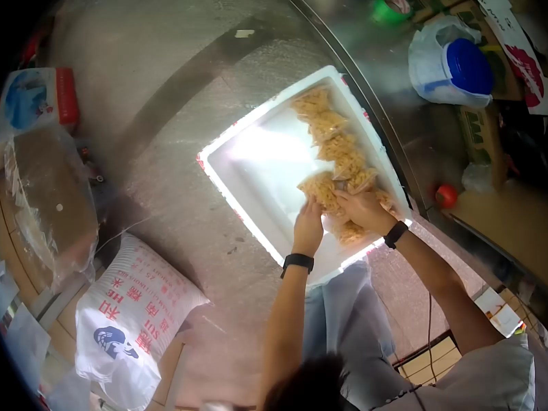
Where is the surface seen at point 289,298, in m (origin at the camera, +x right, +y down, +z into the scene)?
(0.024, 0.168, 0.355)

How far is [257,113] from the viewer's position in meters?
0.41

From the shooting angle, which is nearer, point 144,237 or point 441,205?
point 441,205

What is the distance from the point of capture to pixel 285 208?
615mm

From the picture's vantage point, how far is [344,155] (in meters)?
0.48

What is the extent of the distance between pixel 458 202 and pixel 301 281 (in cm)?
47.8

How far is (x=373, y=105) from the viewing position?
41.2 centimetres

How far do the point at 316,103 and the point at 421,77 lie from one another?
260 mm

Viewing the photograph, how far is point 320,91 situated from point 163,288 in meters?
0.69

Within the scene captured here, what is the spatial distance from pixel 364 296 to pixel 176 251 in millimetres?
644

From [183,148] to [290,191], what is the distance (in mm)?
350

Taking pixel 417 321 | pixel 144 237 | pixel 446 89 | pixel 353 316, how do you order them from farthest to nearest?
pixel 417 321
pixel 144 237
pixel 353 316
pixel 446 89

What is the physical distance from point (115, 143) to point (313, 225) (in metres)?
0.71

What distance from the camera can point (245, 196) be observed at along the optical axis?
0.60 metres

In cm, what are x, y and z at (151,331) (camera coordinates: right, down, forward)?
(-35.9, 34.5, 44.4)

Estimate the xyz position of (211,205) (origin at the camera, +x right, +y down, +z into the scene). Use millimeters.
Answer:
(-194, -2, 638)

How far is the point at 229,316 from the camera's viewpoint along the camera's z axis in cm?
81.3

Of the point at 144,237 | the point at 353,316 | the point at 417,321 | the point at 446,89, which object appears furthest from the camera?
the point at 417,321

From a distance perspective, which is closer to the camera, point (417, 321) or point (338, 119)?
point (338, 119)

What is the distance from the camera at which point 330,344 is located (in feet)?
1.17

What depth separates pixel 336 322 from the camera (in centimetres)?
40.6

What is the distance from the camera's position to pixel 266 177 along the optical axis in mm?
584

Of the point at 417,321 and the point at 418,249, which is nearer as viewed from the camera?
the point at 418,249
